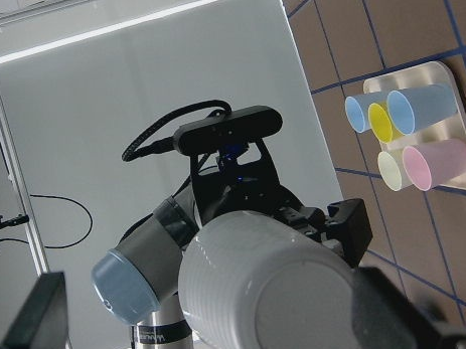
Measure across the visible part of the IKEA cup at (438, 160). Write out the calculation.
True span ≈ 6.5 cm
Opposite edges: (431, 143), (447, 181)
Span in the image = √((447 − 431)² + (181 − 143)²) = 41 px
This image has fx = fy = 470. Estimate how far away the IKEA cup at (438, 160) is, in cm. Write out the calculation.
Depth = focal length × true span / span in the image = 470 × 6.5 / 41 = 74.5 cm
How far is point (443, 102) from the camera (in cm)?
74.9
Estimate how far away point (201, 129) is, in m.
0.363
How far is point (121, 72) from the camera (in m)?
2.433
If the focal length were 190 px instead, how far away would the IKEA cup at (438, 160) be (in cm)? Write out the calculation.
Depth = focal length × true span / span in the image = 190 × 6.5 / 41 = 30.1 cm
